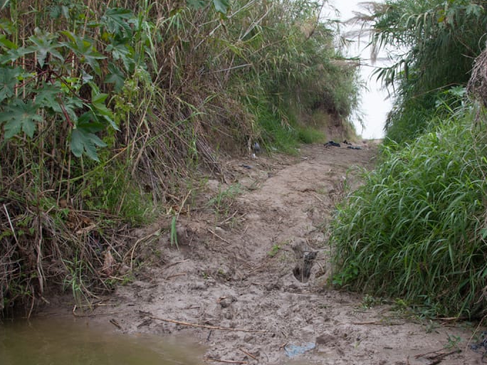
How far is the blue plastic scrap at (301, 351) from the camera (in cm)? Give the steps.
Edges: (284, 350), (315, 347)
True span: about 17.6 cm
Span in the image = sqrt((315 - 284)^2 + (350 - 347)^2) = 31 px
Focal length: about 530 px
Distance = focal length * true span / span in the image = 530 * 17.6 / 31 = 300.9 cm
